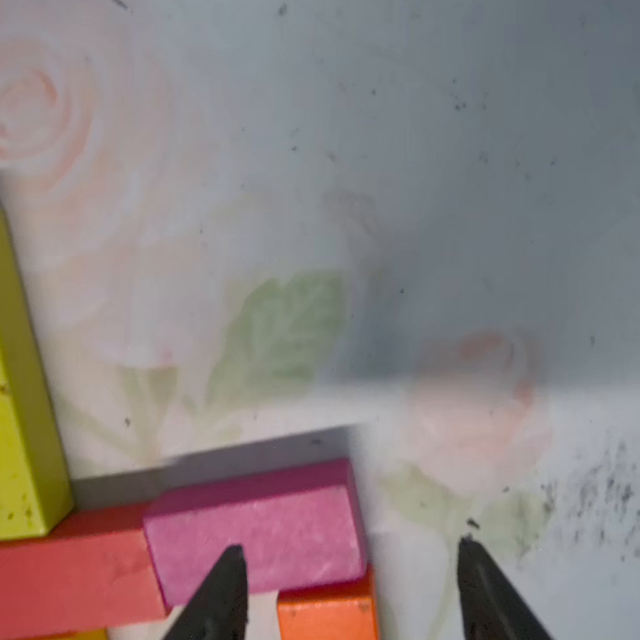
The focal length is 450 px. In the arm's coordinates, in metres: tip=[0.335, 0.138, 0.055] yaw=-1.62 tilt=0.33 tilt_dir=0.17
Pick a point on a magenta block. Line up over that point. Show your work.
Magenta block: at (293, 517)
Where the gripper would land: (346, 482)
Offset right in the picture ≈ -0.015 m
Offset up in the picture ≈ -0.010 m
Picture right, in the arm's axes = (cos(yaw), sin(yaw)) = (cos(-1.62), sin(-1.62)) = (-0.049, -0.999)
Picture up, in the arm's axes = (-sin(yaw), cos(yaw)) = (0.999, -0.049)
Move = offset right · picture right + offset up · picture up = -0.015 · (-0.049, -0.999) + (-0.010) · (0.999, -0.049) = (-0.009, 0.015) m
Goal = tip + move = (0.335, 0.138) + (-0.009, 0.015) = (0.326, 0.153) m
Distance to move = √((-0.009)² + 0.015²) = 0.017 m
Lined up before the move (within 0.02 m)? 0.017 < 0.02, so yes
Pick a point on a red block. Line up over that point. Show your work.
Red block: at (73, 580)
Where the gripper would land: (346, 482)
Offset right in the picture ≈ -0.080 m
Offset up in the picture ≈ -0.033 m
Picture right, in the arm's axes = (cos(yaw), sin(yaw)) = (cos(-1.62), sin(-1.62)) = (-0.049, -0.999)
Picture up, in the arm's axes = (-sin(yaw), cos(yaw)) = (0.999, -0.049)
Move = offset right · picture right + offset up · picture up = -0.080 · (-0.049, -0.999) + (-0.033) · (0.999, -0.049) = (-0.029, 0.082) m
Goal = tip + move = (0.335, 0.138) + (-0.029, 0.082) = (0.306, 0.220) m
Distance to move = √((-0.029)² + 0.082²) = 0.087 m
Lined up before the move (within 0.02 m)? 0.087 ≥ 0.02, so no
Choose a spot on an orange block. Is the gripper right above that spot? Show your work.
Orange block: at (329, 625)
Where the gripper would land: (346, 482)
Offset right in the picture ≈ -0.004 m
Offset up in the picture ≈ -0.040 m
Picture right, in the arm's axes = (cos(yaw), sin(yaw)) = (cos(-1.62), sin(-1.62)) = (-0.049, -0.999)
Picture up, in the arm's axes = (-sin(yaw), cos(yaw)) = (0.999, -0.049)
Move = offset right · picture right + offset up · picture up = -0.004 · (-0.049, -0.999) + (-0.040) · (0.999, -0.049) = (-0.040, 0.006) m
Goal = tip + move = (0.335, 0.138) + (-0.040, 0.006) = (0.295, 0.144) m
Distance to move = √((-0.040)² + 0.006²) = 0.040 m
Lined up (within 0.02 m)? 0.040 ≥ 0.02, so no
